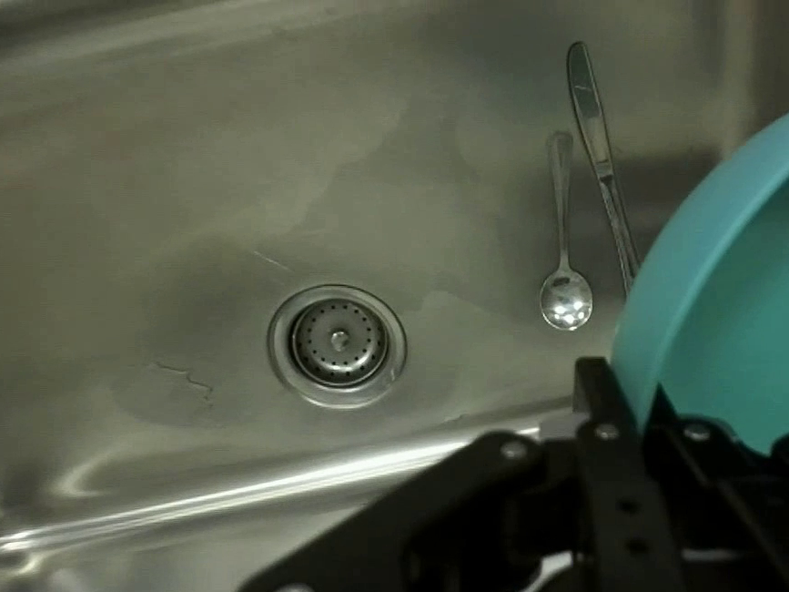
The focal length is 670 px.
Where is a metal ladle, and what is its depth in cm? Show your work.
Position in the image: (567, 294)
Edges: (566, 132), (566, 330)
Span in the image = 330 − 132 = 198 px
Real span ≈ 15.3 cm
Depth = focal length × real span / span in the image = 670 × 15.3 / 198 = 51.8 cm
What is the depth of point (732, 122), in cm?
49.2
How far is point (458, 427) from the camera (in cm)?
61.4
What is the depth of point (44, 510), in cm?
63.3
